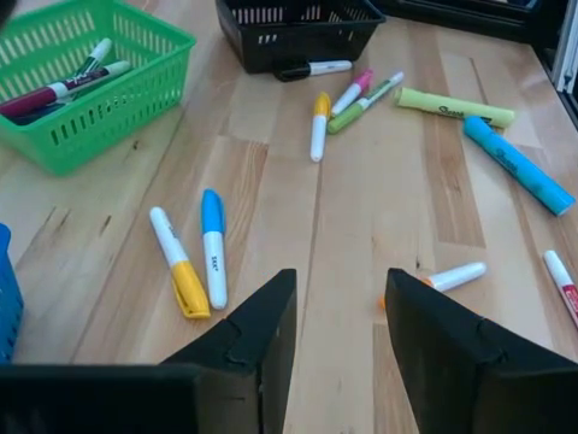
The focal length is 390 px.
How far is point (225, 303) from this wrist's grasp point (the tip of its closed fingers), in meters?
0.141

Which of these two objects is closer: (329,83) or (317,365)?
(317,365)

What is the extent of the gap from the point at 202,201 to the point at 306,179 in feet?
0.278

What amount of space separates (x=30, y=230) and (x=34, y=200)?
26 mm

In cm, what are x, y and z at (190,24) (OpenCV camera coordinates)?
(-10.9, -21.3, 43.9)

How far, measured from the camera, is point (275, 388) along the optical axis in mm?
73

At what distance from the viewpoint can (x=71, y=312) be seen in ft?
0.740

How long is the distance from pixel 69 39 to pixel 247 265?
251 millimetres

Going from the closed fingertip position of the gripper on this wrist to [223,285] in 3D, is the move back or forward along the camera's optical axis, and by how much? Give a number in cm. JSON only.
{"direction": "forward", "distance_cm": 13.1}

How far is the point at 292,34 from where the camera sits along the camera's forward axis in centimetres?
36.6

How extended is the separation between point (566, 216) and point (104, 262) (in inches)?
14.19

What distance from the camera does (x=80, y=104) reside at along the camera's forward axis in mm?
254

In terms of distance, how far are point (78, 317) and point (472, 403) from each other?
222mm

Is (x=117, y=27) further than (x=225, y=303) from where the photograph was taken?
Yes

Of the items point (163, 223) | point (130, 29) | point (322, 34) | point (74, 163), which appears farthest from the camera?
point (322, 34)

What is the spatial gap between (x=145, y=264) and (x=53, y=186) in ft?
0.311

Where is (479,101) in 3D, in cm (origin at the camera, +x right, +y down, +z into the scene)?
(20.8, -12.5, 41.3)

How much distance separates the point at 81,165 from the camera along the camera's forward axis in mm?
293

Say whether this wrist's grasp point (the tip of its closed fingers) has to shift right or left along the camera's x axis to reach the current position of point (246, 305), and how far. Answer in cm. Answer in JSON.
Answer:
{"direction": "left", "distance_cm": 2.4}

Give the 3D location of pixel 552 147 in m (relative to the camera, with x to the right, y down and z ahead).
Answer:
(0.265, -0.070, 0.377)

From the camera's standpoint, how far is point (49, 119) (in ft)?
0.799

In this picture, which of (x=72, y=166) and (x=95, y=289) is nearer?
(x=95, y=289)

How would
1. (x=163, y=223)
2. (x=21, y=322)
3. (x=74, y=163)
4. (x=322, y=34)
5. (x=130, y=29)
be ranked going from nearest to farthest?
(x=21, y=322) → (x=163, y=223) → (x=74, y=163) → (x=130, y=29) → (x=322, y=34)

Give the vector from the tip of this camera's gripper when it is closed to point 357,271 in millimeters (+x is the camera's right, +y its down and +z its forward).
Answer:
(31, 17, 154)

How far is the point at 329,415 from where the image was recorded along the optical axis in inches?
8.08

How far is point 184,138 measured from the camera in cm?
32.5

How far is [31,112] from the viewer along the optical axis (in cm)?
29.1
